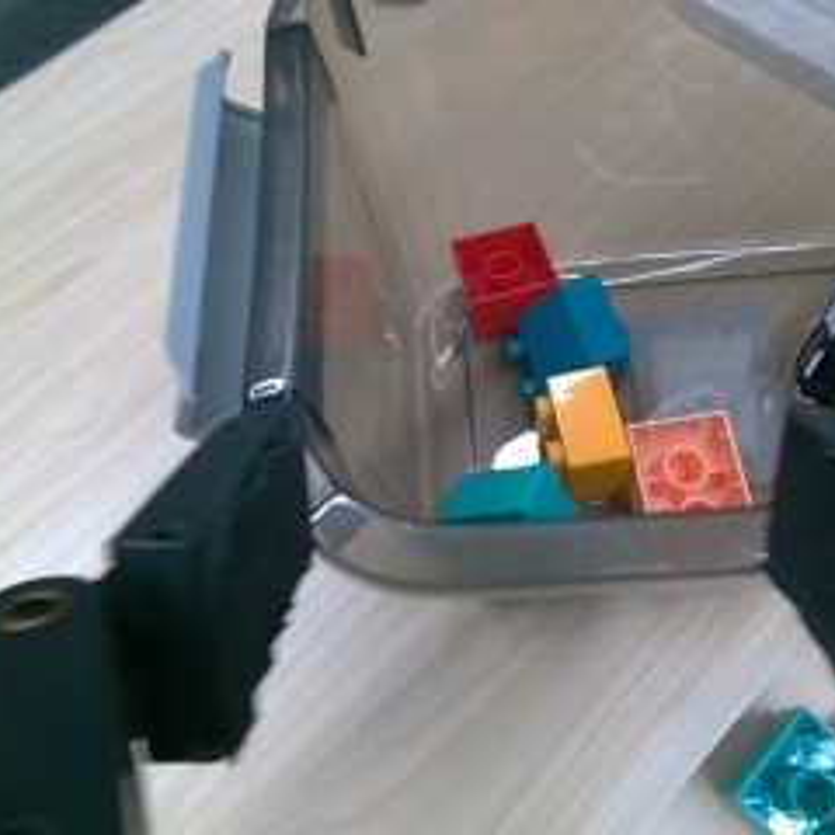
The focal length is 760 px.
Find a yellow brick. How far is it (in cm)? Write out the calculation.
Pixel: (586, 429)
Endpoints: (568, 373), (600, 501)
Size in pixels = sqrt((600 - 568)^2 + (501 - 373)^2) = 132 px
Physical size ≈ 4.1 cm
Distance = focal length * physical size / size in pixels = 760 * 4.1 / 132 = 23.6 cm
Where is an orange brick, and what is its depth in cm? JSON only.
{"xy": [687, 460], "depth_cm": 23.4}
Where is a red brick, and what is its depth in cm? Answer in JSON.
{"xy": [502, 273], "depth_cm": 26.7}
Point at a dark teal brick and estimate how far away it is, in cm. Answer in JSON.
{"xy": [575, 328], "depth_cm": 24.4}
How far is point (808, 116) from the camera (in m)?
0.317
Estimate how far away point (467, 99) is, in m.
0.331
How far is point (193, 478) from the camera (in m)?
0.080
